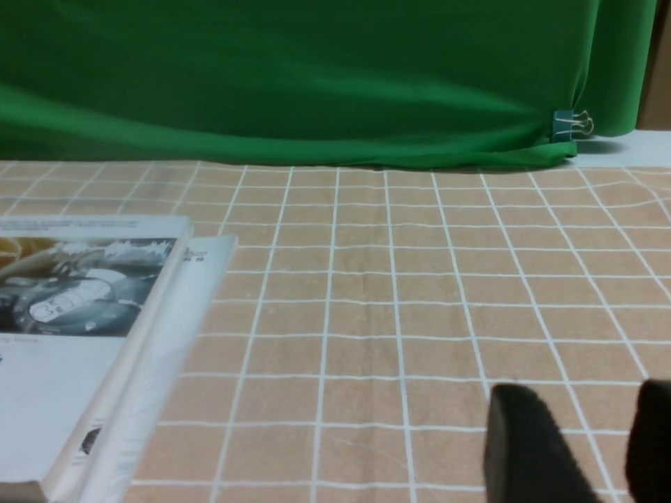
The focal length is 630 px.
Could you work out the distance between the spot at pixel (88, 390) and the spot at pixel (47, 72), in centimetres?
Approx. 41.5 cm
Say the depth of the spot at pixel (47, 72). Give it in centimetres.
Approx. 61.8 cm
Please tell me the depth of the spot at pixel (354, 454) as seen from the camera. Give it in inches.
Approx. 12.0 in
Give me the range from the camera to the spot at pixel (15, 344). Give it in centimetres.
Approx. 35.0 cm
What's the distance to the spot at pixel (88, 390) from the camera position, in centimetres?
Approx. 31.9 cm
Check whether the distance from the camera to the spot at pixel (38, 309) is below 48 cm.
Yep
